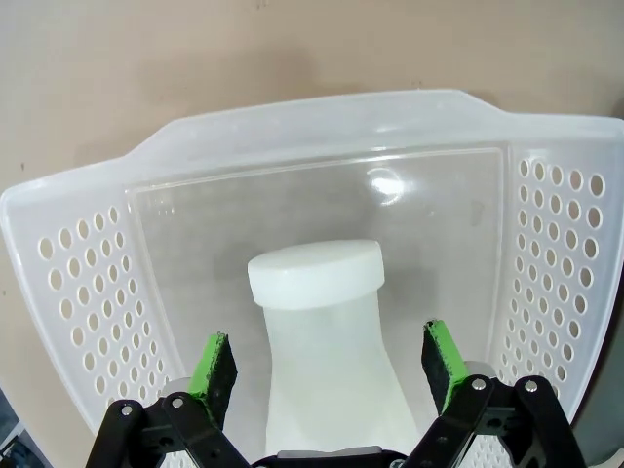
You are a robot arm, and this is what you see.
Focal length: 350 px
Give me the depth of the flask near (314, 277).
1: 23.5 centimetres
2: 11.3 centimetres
2: 11.3 centimetres
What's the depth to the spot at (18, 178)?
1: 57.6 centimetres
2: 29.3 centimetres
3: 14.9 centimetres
3: 14.9 centimetres
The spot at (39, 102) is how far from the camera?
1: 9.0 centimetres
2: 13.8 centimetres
2: 13.8 centimetres
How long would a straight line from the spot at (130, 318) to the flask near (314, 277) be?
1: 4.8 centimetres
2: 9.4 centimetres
2: 9.4 centimetres
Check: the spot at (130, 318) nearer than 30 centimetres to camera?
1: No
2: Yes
2: Yes
